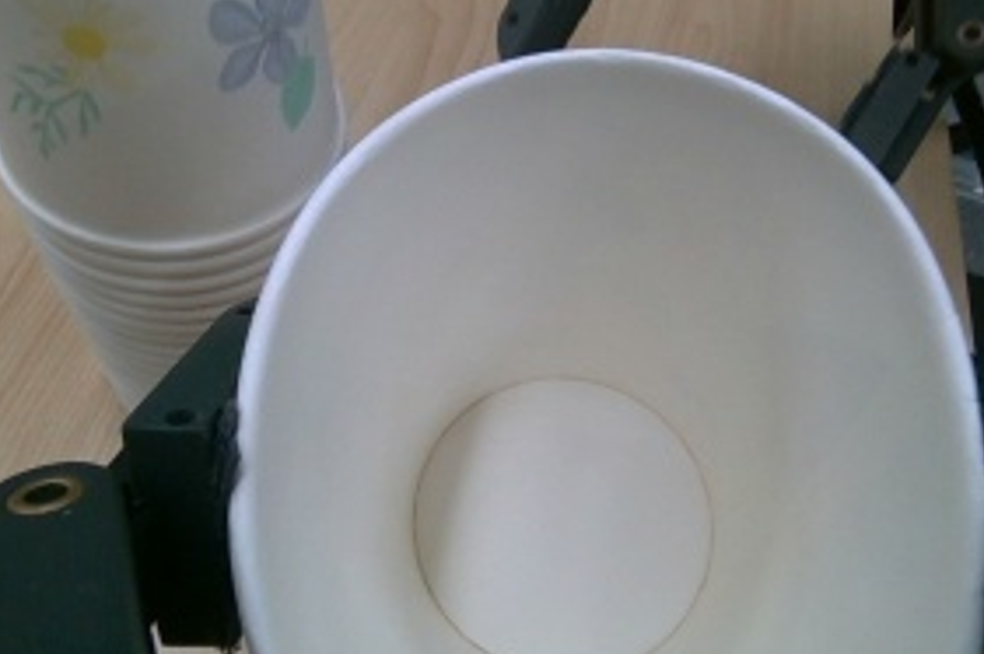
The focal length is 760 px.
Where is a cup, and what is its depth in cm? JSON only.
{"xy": [562, 505], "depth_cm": 11.6}
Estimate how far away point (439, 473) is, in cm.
12.1
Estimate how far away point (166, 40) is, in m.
0.115
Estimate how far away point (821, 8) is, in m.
0.397
